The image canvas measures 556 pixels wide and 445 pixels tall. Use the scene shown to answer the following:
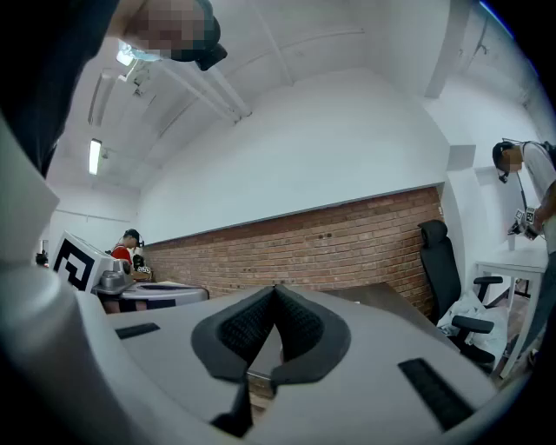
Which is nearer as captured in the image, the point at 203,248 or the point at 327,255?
the point at 327,255

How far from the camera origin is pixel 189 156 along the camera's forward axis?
1901mm

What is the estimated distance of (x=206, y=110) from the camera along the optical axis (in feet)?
5.26

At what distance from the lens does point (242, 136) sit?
1.45 m

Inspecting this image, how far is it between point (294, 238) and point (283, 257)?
20.1 cm

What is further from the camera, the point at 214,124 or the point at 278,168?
the point at 214,124

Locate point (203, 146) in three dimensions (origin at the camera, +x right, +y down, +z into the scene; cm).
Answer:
(-116.5, -112.4, 177.2)

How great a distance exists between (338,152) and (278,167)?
0.55 meters

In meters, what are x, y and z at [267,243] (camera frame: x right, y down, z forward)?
(-0.095, 0.254, 1.228)

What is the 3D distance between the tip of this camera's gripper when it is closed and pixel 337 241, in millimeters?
1031

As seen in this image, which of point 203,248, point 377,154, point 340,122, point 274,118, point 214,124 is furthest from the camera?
point 214,124

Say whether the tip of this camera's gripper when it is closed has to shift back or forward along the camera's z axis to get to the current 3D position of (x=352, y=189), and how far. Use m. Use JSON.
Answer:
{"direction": "forward", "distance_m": 0.788}

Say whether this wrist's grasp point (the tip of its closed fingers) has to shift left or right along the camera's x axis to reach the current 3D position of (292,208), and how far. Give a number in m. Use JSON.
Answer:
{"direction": "right", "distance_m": 0.131}

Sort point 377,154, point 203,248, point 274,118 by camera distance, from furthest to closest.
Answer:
point 203,248 > point 274,118 > point 377,154

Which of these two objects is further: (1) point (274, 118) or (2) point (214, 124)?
(2) point (214, 124)

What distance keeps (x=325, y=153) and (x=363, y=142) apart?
0.35 meters

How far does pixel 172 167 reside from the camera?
214.0cm

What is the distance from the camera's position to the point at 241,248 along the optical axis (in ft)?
4.36

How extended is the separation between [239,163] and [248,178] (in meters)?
0.26

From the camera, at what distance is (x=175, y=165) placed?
207.6 cm

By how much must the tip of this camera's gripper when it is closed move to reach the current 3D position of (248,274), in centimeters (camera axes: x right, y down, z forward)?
(-28.7, 52.5, 113.8)

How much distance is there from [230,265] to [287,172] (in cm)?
112.7

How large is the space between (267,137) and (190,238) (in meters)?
1.69

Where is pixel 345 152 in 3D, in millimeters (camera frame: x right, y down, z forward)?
(568, -538, 953)

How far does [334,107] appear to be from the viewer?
41.80 inches

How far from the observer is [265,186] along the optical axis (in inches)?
46.67

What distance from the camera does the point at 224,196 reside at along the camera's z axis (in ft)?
4.47
